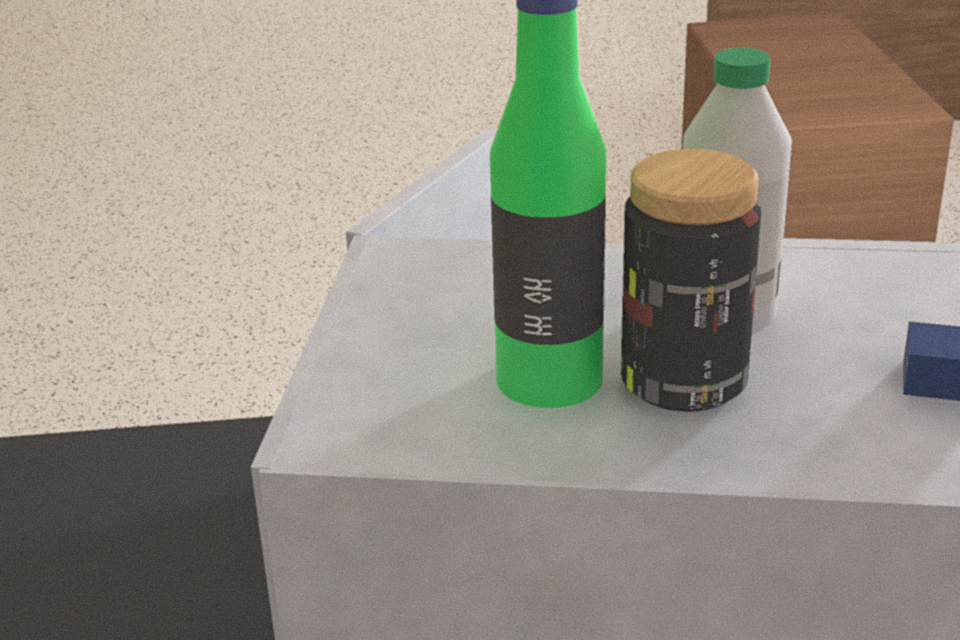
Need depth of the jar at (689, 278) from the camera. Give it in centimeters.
Roughly 69.4cm from the viewpoint.
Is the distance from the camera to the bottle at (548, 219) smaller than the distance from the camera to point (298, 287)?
Yes
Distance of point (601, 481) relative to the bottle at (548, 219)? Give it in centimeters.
The distance is about 13.4cm.
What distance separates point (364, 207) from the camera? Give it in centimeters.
Depth: 351.3cm.
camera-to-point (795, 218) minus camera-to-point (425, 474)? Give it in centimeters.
by 172.8cm
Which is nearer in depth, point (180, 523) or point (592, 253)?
Closer: point (592, 253)
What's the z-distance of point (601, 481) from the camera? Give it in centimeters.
That's 69.0cm.
